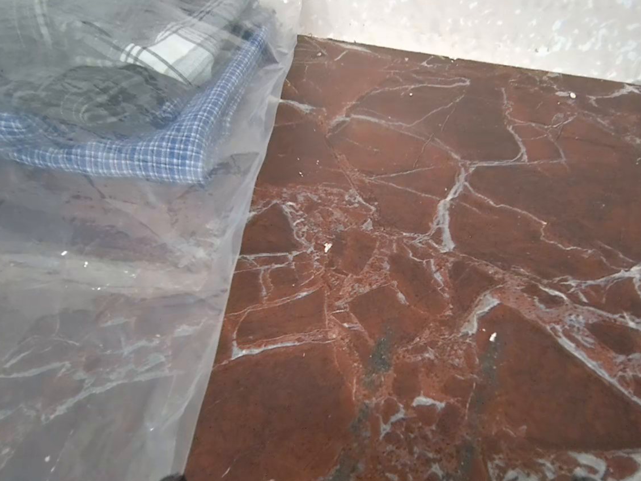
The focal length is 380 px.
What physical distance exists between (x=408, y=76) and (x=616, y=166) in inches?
7.20

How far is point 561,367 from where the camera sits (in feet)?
0.555

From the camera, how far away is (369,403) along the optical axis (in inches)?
6.52

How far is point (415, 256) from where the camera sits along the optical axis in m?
0.217

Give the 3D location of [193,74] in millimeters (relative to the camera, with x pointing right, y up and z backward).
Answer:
(-82, 102, -280)

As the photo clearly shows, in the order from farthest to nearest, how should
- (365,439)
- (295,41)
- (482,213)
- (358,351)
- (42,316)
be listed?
(295,41), (482,213), (42,316), (358,351), (365,439)

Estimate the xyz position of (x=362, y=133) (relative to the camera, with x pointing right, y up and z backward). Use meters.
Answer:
(0.033, 0.074, -0.293)

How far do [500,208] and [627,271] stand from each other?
3.24 inches

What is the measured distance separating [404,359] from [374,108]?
0.666 ft

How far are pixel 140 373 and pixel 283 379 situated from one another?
63 mm

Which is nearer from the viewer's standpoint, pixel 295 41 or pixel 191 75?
pixel 191 75

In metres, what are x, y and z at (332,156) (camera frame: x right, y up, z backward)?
(0.010, 0.054, -0.276)

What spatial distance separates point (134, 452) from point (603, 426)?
202mm

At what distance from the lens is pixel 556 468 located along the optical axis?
14.2 centimetres

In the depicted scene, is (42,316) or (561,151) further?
(561,151)

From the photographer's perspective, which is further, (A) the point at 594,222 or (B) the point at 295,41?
(B) the point at 295,41

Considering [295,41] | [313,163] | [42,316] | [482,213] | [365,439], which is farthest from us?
[295,41]

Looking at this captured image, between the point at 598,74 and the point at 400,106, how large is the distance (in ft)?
0.749

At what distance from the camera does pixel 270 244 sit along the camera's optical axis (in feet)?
0.745

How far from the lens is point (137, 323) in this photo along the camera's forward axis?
19.8cm

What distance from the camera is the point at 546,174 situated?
10.19 inches

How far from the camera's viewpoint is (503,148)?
0.277 meters

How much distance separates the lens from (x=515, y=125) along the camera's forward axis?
29.6 cm
